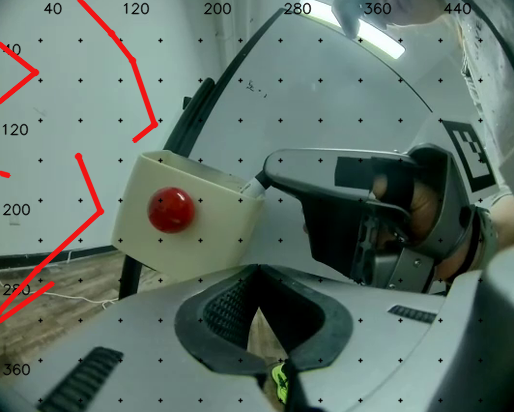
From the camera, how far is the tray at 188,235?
0.100 m.
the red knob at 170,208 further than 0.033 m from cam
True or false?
True.
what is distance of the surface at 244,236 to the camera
0.112 m.
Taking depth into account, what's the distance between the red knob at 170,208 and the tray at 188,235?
0.028 m.
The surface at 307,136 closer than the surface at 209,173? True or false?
False.
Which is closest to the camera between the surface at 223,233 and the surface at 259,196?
The surface at 223,233.
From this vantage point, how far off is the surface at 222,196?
0.103 m.
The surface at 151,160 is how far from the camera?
0.095 m.
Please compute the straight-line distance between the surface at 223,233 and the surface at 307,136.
0.229 m.
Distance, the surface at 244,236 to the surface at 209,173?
0.084 m.
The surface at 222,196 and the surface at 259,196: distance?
0.040 m.
